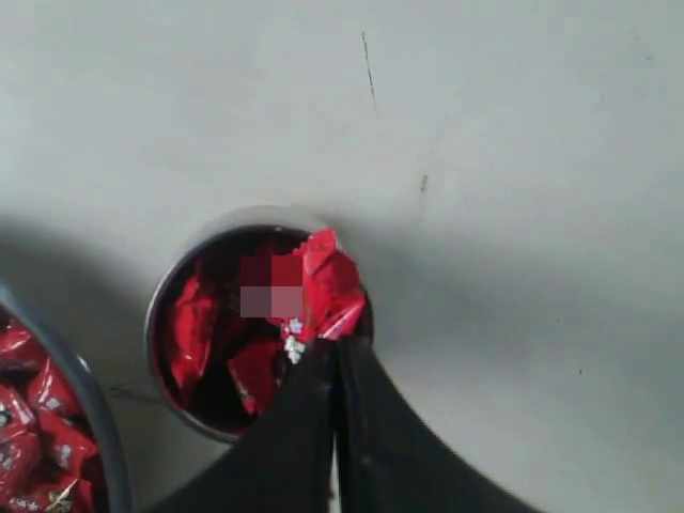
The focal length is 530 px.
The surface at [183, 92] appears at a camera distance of 0.220 m.
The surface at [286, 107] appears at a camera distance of 0.225 m.
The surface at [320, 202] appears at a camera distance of 0.230 m.
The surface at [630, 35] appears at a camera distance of 0.240 m.
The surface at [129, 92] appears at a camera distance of 0.218 m.
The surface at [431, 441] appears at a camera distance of 0.077 m.
